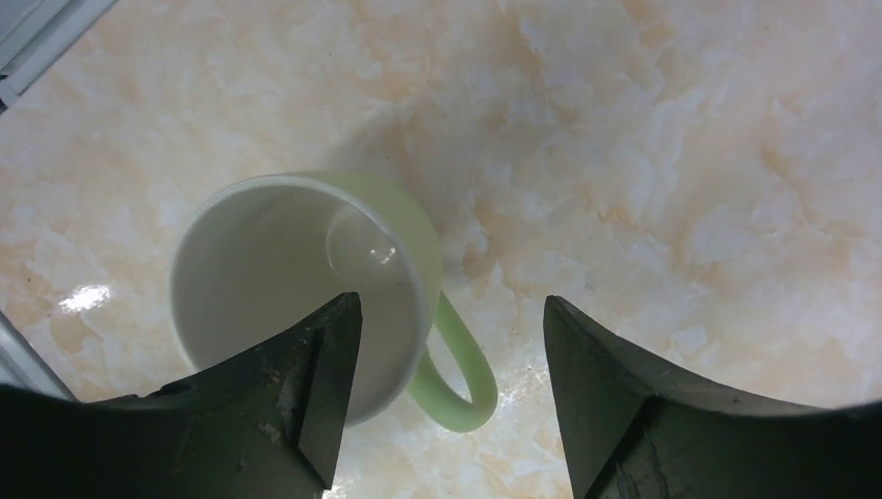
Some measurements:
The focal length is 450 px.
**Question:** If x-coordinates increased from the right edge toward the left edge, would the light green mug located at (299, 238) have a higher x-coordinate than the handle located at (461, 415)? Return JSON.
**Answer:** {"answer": "yes"}

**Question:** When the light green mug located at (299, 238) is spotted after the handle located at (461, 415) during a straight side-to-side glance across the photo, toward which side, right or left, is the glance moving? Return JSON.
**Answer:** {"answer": "left"}

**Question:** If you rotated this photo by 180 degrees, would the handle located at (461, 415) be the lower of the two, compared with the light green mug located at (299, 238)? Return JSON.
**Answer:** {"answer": "no"}

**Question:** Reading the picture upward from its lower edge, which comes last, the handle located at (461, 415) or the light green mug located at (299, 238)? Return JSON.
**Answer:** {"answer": "the light green mug"}

